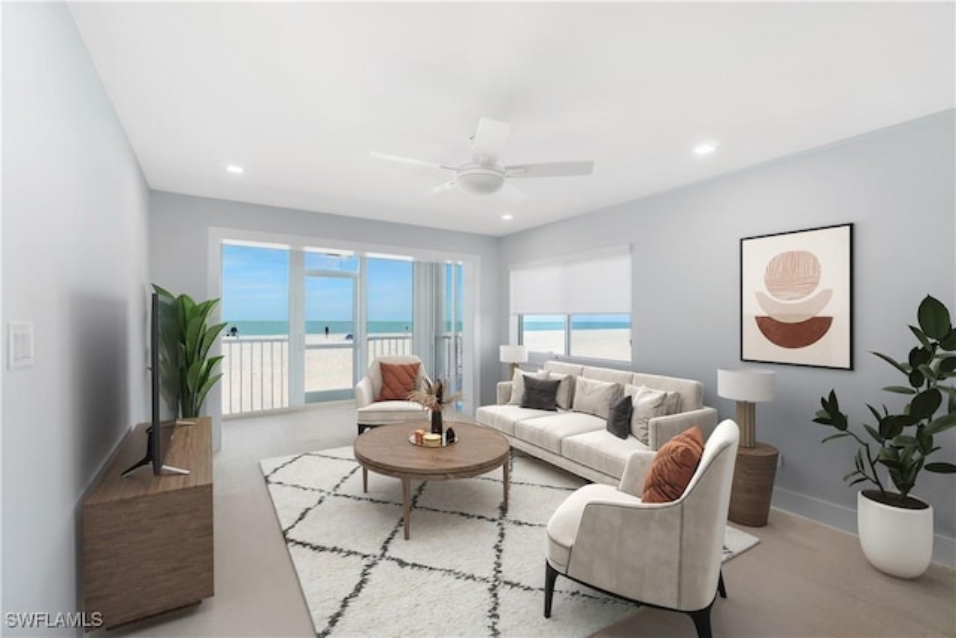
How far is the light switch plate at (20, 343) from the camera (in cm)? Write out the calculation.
Opposite edges: (20, 322), (20, 368)
True size ≈ 13.3 cm
Apparent size = 368 - 322 = 46 px
Focal length ≈ 430 px
Depth = focal length × true size / apparent size = 430 × 13.3 / 46 = 124.3 cm
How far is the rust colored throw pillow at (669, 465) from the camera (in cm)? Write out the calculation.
Opposite edges: (692, 427), (659, 503)
True size ≈ 36.3 cm
Apparent size = √((692 - 659)² + (503 - 427)²) = 83 px
Depth = focal length × true size / apparent size = 430 × 36.3 / 83 = 188.1 cm
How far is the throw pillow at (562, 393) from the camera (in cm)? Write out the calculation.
Opposite edges: (561, 372), (561, 409)
True size ≈ 37.1 cm
Apparent size = 409 - 372 = 37 px
Depth = focal length × true size / apparent size = 430 × 37.1 / 37 = 431.2 cm
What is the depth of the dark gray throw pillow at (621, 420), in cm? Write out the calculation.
Opposite edges: (626, 395), (621, 439)
True size ≈ 35.1 cm
Apparent size = √((626 - 621)² + (439 - 395)²) = 44 px
Depth = focal length × true size / apparent size = 430 × 35.1 / 44 = 343.0 cm
